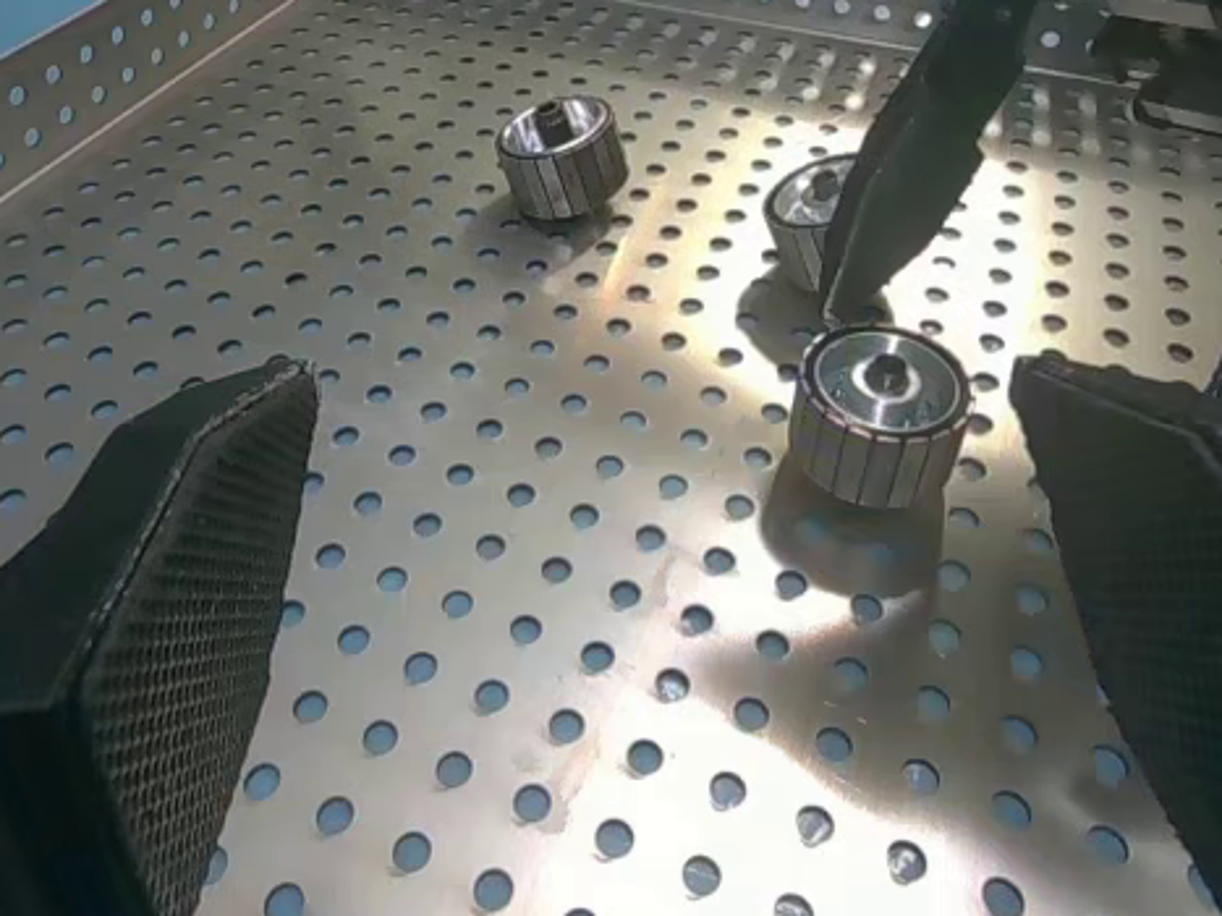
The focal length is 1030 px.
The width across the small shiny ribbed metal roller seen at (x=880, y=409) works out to 3.3 centimeters.
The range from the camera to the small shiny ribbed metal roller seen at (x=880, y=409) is 20.7 centimeters.
